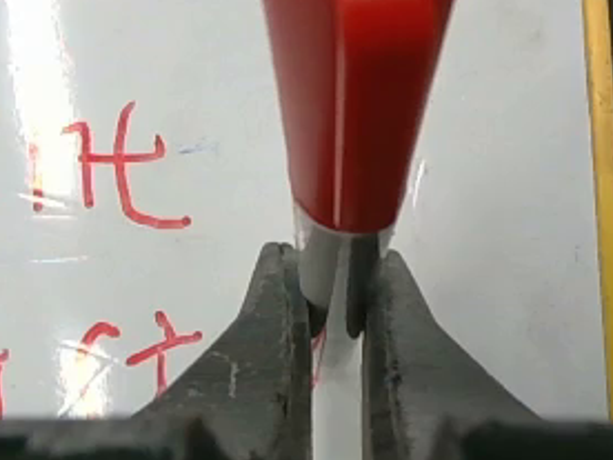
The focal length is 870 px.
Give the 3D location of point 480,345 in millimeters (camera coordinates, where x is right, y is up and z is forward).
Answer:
(38, -25, 191)

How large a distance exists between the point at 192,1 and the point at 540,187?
0.093m

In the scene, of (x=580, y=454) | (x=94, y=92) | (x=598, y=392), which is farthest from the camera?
(x=94, y=92)

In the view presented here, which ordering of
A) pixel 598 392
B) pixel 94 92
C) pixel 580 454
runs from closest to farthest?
pixel 580 454 → pixel 598 392 → pixel 94 92

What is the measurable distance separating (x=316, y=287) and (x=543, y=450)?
0.080 m

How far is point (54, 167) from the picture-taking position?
0.699 ft

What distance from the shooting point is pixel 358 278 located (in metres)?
0.107

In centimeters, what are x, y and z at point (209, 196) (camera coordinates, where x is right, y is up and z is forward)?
(-2.2, 0.8, 20.4)

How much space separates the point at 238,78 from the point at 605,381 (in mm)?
106

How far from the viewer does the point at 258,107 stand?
0.660 feet

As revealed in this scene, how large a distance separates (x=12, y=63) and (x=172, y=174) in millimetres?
51

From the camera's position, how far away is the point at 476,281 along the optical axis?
7.56 inches

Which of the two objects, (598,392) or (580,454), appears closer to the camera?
(580,454)

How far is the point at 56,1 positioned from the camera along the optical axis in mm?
214

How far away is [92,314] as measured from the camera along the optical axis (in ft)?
0.688

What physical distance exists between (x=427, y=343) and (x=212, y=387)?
1.05 inches

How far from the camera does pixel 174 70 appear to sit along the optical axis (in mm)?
206

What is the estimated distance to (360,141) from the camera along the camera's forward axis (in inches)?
2.62

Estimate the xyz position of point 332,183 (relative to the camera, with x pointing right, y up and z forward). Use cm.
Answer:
(0.2, 0.4, 7.6)

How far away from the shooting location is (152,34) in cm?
20.8

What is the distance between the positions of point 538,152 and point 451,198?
2.2cm

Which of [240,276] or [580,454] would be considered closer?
[580,454]
